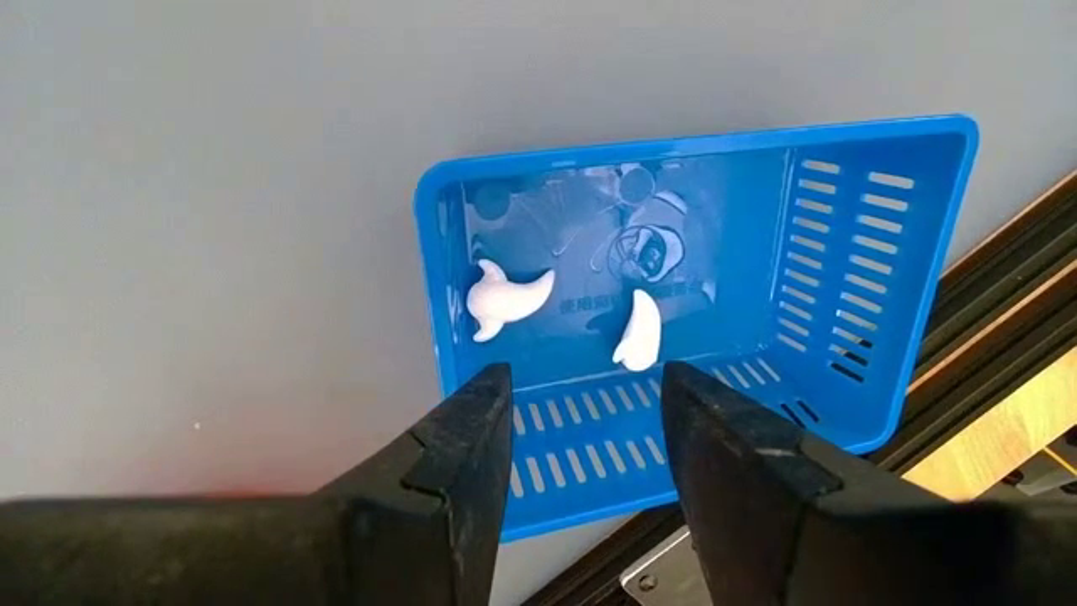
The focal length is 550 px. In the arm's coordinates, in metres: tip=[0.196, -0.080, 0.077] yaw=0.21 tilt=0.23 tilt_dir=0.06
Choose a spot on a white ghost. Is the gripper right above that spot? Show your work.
White ghost: pixel (502, 302)
Where the gripper would land: (505, 262)
Gap right in the image ≈ -0.002 m
Gap up in the image ≈ -0.013 m
Image right, in the arm's axes = (cos(yaw), sin(yaw)) = (cos(0.21), sin(0.21)) = (0.978, 0.208)
Image up, in the arm's axes = (-sin(yaw), cos(yaw)) = (-0.208, 0.978)
Move = gap right · image right + gap up · image up = -0.002 · (0.978, 0.208) + (-0.013) · (-0.208, 0.978) = (0.001, -0.013) m
New position = tip + move = (0.196, -0.080) + (0.001, -0.013) = (0.197, -0.093) m
Length of the move = √(0.001² + (-0.013)²) = 0.013 m
Lined up (within 0.02 m)? 0.013 < 0.02, so yes
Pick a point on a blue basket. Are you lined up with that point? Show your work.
Blue basket: pixel (776, 228)
Where the gripper would land: (505, 262)
Gap right in the image ≈ 0.107 m
Gap up in the image ≈ 0.006 m
Image right, in the arm's axes = (cos(yaw), sin(yaw)) = (cos(0.21), sin(0.21)) = (0.978, 0.208)
Image up, in the arm's axes = (-sin(yaw), cos(yaw)) = (-0.208, 0.978)
Move = gap right · image right + gap up · image up = 0.107 · (0.978, 0.208) + 0.006 · (-0.208, 0.978) = (0.103, 0.028) m
New position = tip + move = (0.196, -0.080) + (0.103, 0.028) = (0.299, -0.052) m
Length of the move = √(0.103² + 0.028²) = 0.107 m
Lined up (within 0.02 m)? 0.107 ≥ 0.02, so no
